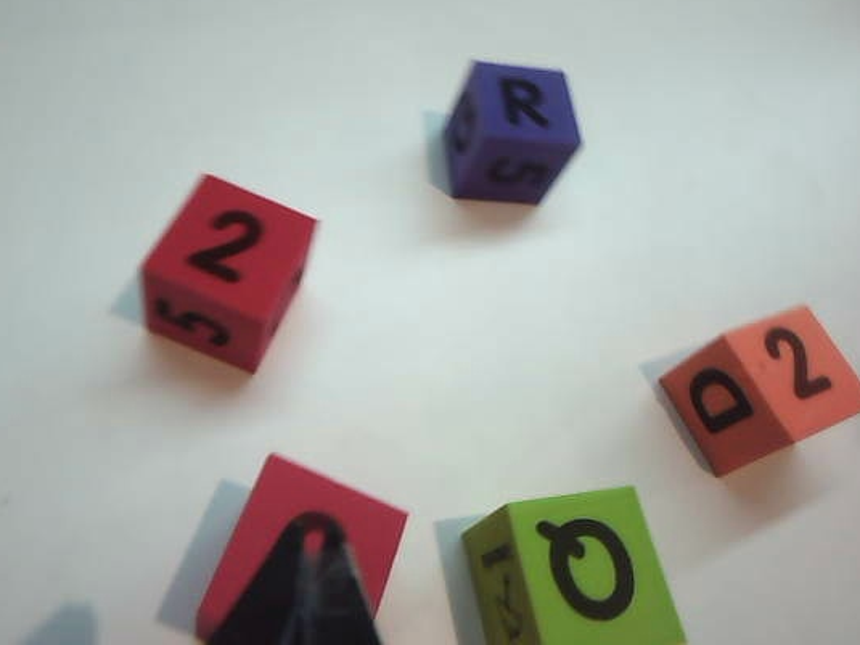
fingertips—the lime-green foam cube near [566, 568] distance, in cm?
Looks like 17.4 cm.
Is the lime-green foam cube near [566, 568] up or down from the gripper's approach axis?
Shift down.
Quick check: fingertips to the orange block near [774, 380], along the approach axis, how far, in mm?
175 mm along the approach axis.
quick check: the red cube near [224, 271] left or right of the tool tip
Confirmed: left.
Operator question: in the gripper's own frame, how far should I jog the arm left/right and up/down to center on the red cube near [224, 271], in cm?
Shift 5.1 cm left and 5.5 cm down.
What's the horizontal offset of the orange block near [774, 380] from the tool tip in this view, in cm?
For the orange block near [774, 380]: 16.7 cm right.
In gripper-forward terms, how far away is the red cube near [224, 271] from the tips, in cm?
Something like 17.0 cm.
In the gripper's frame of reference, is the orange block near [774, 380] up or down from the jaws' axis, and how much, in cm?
Move the gripper 10.9 cm down.
